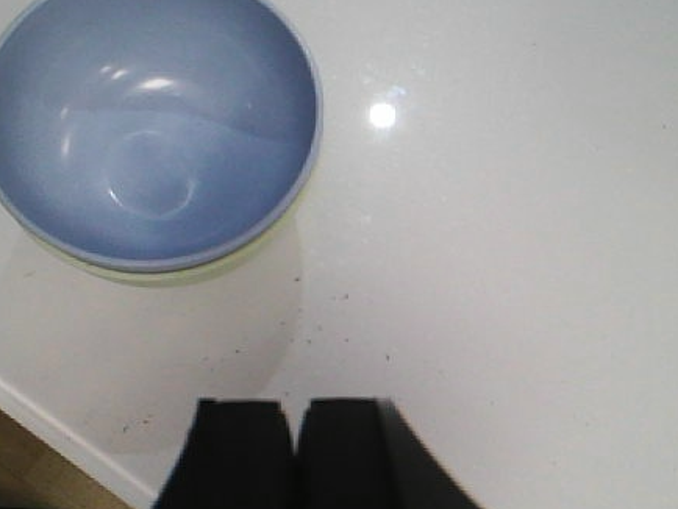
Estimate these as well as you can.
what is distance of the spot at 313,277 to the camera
around 35.1 cm
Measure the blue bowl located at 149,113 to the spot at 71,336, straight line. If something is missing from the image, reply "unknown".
around 10.9 cm
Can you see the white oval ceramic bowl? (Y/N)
N
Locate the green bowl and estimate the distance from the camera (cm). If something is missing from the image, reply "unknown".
192,263, 27.8 cm
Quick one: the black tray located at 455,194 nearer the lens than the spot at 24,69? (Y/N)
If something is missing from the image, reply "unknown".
unknown
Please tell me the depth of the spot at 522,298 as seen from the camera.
around 35.2 cm
